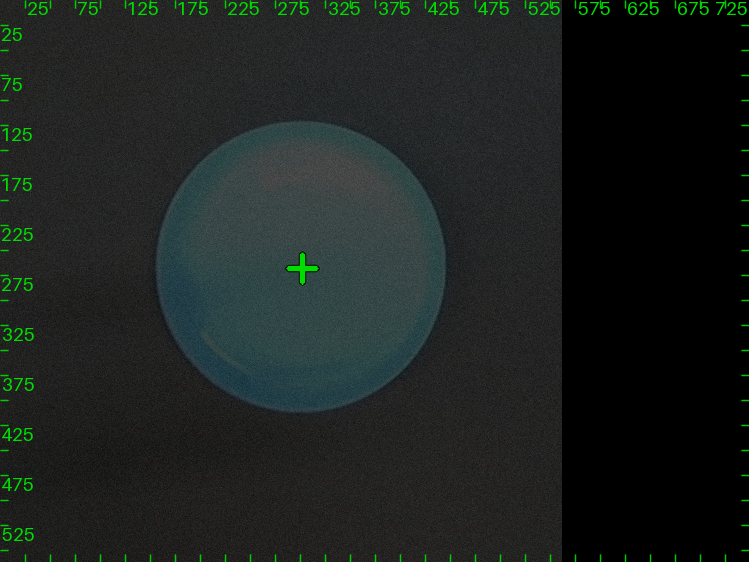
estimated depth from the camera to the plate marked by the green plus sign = 488 millimetres
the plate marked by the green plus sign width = 188 millimetres
